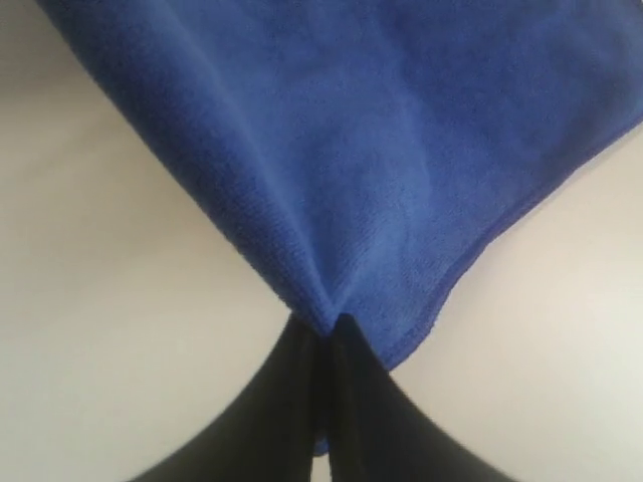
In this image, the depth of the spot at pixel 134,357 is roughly 22.7 centimetres.
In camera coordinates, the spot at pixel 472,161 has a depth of 25.1 centimetres.
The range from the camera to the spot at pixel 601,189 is 27.5 centimetres.
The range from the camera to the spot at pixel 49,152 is 23.3 centimetres.
